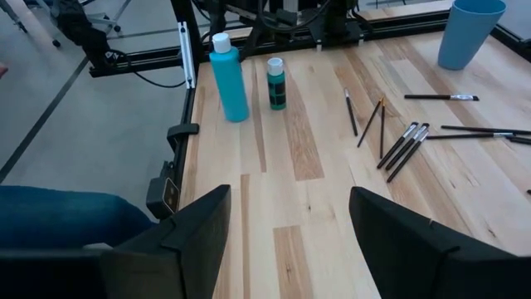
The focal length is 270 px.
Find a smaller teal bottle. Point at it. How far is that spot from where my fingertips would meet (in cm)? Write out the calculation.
Where the fingertips would meet: pixel (291, 196), depth ≈ 10.9 cm
Smaller teal bottle: pixel (275, 83), depth ≈ 50.2 cm
Forward = object depth - fingertip depth = 50.2 - 10.9 = 39.3 cm
Right of the fingertips ≈ 0.8 cm
Down from the fingertips ≈ -14.3 cm
Straight-line distance = √(forward² + right² + down²) = √(39.3² + 0.8² + (-14.3)²) = 41.8 cm
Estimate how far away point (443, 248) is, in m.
0.06
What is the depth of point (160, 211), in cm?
37.6
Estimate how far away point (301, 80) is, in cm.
60.9
